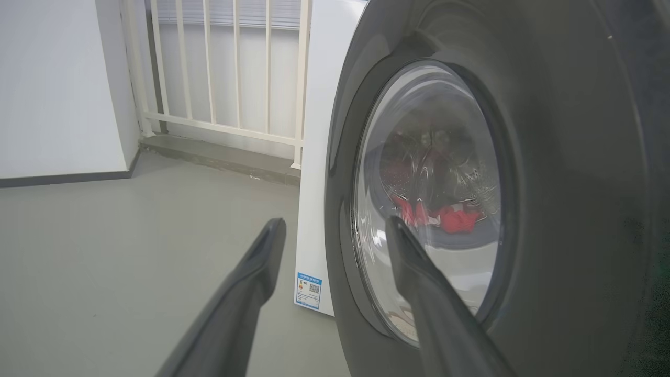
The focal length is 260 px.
Q1. the depth at the surface at (174, 276)?
A1. The depth is 31.0 inches.

Q2. What's the z-distance of the surface at (296, 269) from the camera?
A2. The depth is 26.2 inches.

Q3. From where this photo was taken, how far away is the surface at (298, 272)?
A3. Close to 26.2 inches.

Q4. The white railing at (210, 78) and the surface at (67, 311): which of them is farther from the lens?
A4. The white railing at (210, 78) is farther.

Q5. Depth to the surface at (64, 217), please.
A5. Approximately 39.2 inches.

Q6. What is the depth value of the surface at (249, 162)?
A6. The depth is 55.0 inches.

Q7. Roughly how far is the surface at (67, 311) from the white railing at (210, 78) in the actual scene?
A7. I get 45.1 inches.

Q8. How far is the surface at (148, 237) from me, looking through this camera?
A8. 37.1 inches from the camera.

